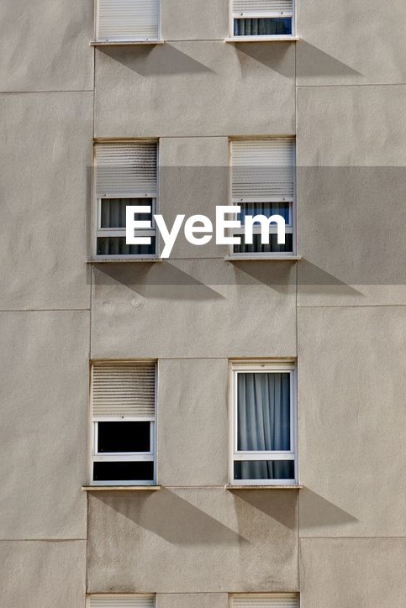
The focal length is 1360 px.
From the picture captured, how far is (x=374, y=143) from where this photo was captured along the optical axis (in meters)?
19.8

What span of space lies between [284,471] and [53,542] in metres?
3.41

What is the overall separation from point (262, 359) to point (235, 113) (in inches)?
144

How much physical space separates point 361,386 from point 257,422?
5.21ft

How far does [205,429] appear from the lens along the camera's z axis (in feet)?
64.3

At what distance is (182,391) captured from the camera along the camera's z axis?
1970cm

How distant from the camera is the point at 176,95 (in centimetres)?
2018

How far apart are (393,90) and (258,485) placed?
239 inches

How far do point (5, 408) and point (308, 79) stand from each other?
6.54 m

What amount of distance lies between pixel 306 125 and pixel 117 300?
3.78m

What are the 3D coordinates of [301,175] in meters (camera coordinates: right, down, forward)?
(1.44, -1.89, 19.90)

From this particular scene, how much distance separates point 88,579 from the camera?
19260 mm

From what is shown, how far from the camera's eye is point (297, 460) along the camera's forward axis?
1947 centimetres

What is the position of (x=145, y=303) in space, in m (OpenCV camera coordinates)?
(-0.84, -0.01, 19.79)

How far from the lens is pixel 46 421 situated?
19616 millimetres

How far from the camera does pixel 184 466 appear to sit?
63.9 feet

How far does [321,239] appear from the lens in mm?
19741

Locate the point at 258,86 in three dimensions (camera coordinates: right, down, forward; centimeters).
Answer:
(82, -324, 2009)
